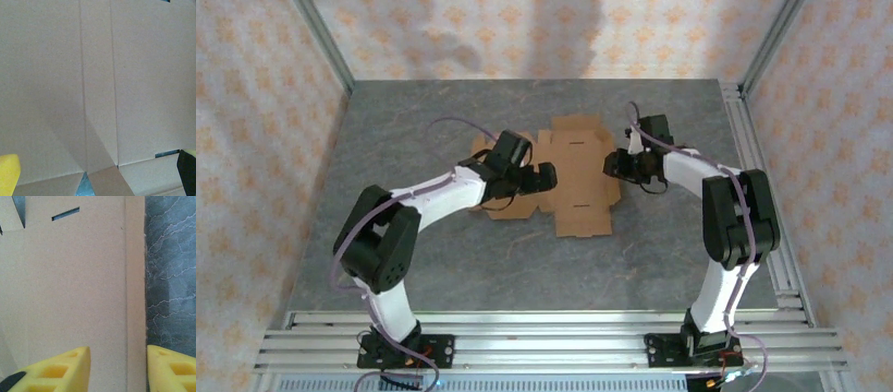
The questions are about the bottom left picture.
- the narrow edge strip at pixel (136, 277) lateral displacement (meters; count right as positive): +0.015
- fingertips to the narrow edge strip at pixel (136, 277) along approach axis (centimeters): 4.9
